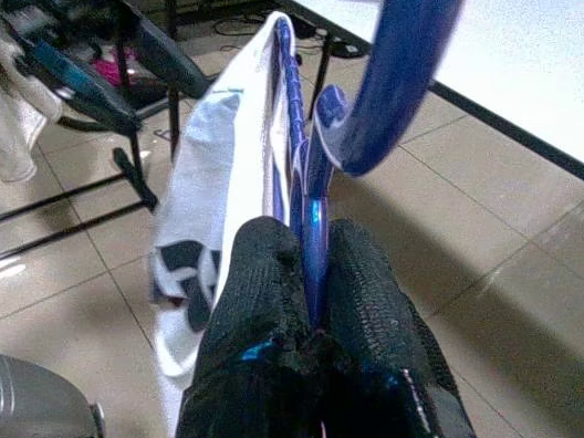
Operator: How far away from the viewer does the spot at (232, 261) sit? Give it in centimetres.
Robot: 7.6 centimetres.
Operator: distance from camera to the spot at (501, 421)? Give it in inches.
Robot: 39.3 inches.
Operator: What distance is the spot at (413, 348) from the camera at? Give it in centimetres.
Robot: 6.2 centimetres.
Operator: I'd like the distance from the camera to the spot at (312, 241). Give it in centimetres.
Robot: 8.0 centimetres.
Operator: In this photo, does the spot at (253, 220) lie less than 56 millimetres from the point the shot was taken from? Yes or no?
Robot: No.
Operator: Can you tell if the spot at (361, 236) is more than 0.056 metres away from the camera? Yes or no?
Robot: Yes.
